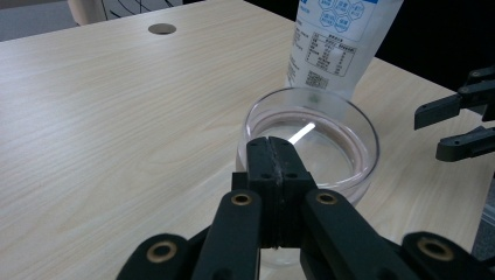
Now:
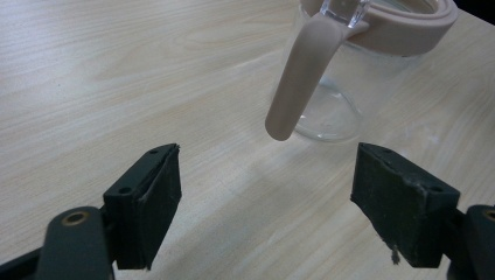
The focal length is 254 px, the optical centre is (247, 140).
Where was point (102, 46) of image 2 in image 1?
[66, 186]
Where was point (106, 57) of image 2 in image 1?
[70, 200]
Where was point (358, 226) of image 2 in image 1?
out of view
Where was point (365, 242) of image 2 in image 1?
out of view
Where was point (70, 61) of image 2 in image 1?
[34, 212]
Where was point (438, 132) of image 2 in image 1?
[393, 230]
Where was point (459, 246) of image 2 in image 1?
on the gripper
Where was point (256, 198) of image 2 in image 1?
out of view
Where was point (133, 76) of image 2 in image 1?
[96, 219]
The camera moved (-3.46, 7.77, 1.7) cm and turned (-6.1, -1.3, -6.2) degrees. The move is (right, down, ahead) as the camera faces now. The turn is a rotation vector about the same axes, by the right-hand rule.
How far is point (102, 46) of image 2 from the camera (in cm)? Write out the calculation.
Match in image 1: (66, 186)
Lens distortion: small
Corrected for the turn = (66, 186) rotated by (6.1, 1.3, 6.2) degrees = (74, 139)
Shift in y = 139 - 46 = 93 px
Pixels from centre = 139 - 140 = -1 px
Depth = (focal length * move down - pixels from centre * move ahead) / shift = (254 * 7.77 - (-1) * 1.7) / 93 = (1973.58 - (-1.7)) / 93 = 1975.28 / 93 = 21.2 cm
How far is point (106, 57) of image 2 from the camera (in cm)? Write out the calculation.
Match in image 1: (70, 200)
Lens distortion: small
Corrected for the turn = (70, 200) rotated by (6.1, 1.3, 6.2) degrees = (77, 153)
Shift in y = 153 - 57 = 96 px
Pixels from centre = 153 - 140 = 13 px
Depth = (focal length * move down - pixels from centre * move ahead) / shift = (254 * 7.77 - 13 * 1.7) / 96 = (1973.58 - 22.1) / 96 = 1951.48 / 96 = 20.3 cm
